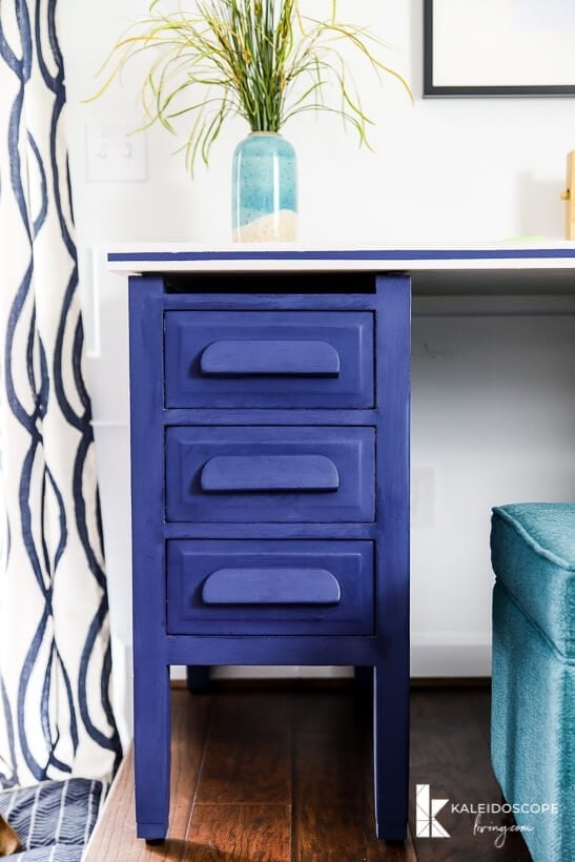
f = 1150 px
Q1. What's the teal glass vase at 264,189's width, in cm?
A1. about 9.6 cm

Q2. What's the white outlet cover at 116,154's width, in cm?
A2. about 11.6 cm

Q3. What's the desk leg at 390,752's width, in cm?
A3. about 4.5 cm

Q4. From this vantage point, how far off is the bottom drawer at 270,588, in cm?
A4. about 153.7 cm

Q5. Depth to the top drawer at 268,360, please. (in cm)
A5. about 152.5 cm

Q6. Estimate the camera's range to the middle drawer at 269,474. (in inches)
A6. about 60.4 in

